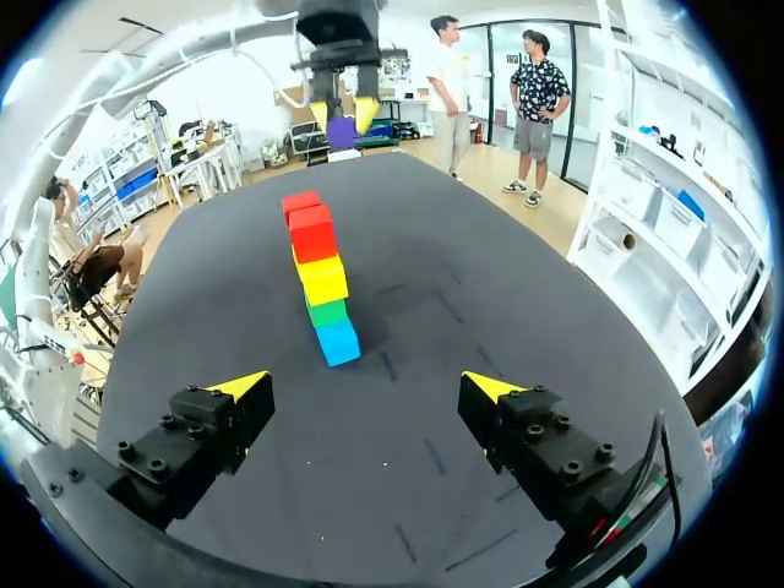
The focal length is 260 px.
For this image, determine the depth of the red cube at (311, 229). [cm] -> 17.0
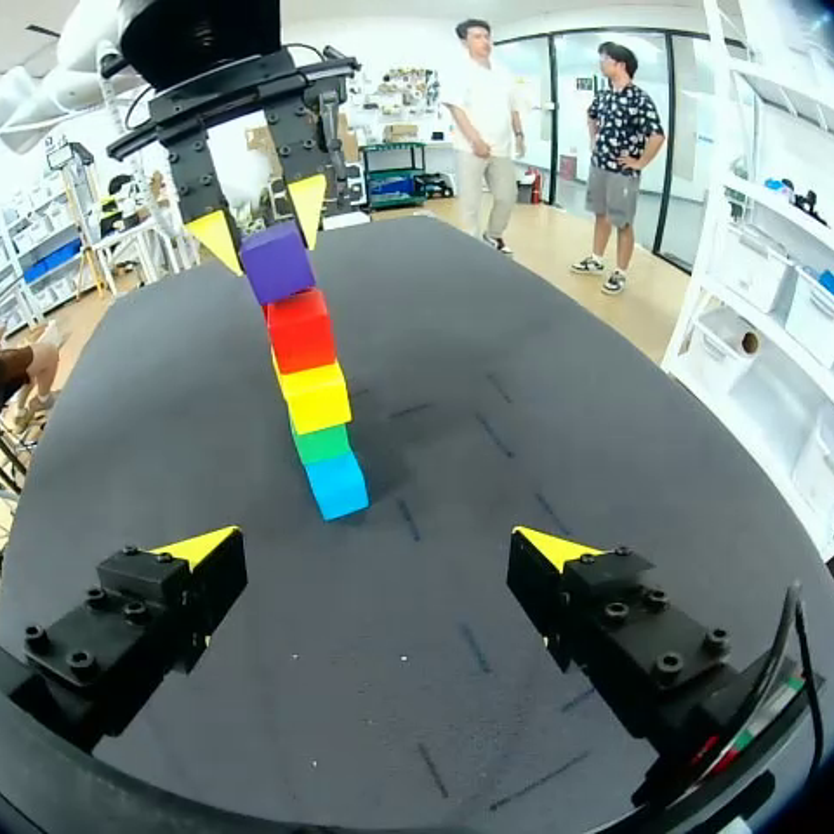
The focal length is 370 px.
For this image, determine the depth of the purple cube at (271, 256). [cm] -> 15.5
